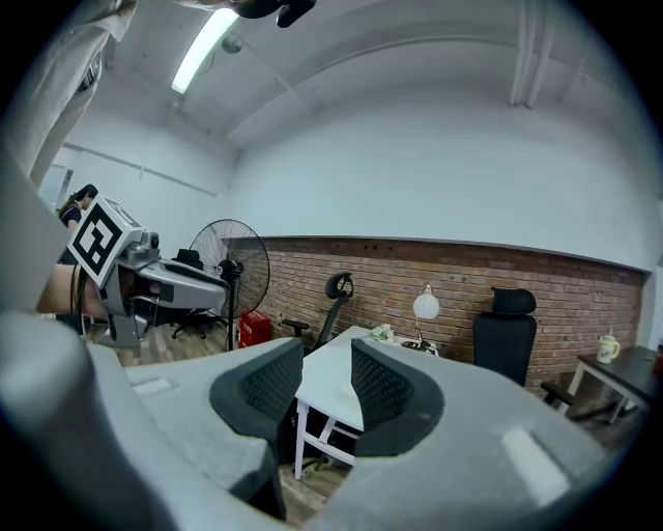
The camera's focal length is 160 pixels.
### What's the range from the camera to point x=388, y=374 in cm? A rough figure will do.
6 centimetres

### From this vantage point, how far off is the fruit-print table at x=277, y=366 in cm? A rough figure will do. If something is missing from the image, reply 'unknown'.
unknown

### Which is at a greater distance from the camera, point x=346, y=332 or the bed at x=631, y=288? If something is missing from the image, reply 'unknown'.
unknown

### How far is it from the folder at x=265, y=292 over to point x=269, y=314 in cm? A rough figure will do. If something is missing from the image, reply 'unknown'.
unknown

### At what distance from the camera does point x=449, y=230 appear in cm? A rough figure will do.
79 centimetres

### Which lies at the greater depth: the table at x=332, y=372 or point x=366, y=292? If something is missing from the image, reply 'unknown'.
point x=366, y=292

